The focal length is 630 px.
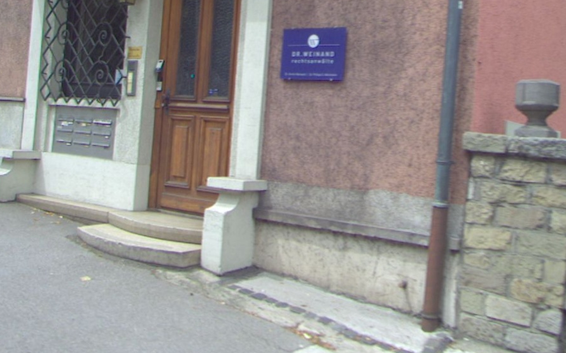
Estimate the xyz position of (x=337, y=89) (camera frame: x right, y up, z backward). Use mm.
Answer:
(441, 657, -4908)

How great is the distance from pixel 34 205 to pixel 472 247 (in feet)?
15.3

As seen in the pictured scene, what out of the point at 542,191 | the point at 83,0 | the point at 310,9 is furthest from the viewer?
the point at 83,0

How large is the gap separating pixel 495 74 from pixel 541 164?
837mm

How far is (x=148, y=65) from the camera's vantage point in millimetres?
6189

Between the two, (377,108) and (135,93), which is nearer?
(377,108)

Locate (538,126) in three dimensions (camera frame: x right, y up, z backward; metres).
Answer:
(1.76, 0.33, -4.20)

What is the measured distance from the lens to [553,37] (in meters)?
5.56

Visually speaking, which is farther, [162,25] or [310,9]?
[162,25]

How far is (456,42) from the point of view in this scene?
418cm

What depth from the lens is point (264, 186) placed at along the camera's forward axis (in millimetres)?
5341

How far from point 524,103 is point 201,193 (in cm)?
304

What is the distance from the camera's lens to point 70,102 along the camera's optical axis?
7.07 meters

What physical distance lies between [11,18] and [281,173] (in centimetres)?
424

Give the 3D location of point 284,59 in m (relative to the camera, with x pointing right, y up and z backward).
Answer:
(0.02, 0.94, -5.20)

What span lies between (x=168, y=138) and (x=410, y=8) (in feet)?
9.27

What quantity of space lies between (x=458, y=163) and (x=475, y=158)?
0.15m

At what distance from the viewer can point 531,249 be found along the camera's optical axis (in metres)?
4.02

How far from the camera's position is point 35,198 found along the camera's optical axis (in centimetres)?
715

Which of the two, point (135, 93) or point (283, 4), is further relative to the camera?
point (135, 93)

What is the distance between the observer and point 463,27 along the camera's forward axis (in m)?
4.25

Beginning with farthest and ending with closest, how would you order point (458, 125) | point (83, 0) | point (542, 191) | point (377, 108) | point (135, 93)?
point (83, 0) → point (135, 93) → point (377, 108) → point (458, 125) → point (542, 191)

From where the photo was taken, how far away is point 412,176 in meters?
4.54
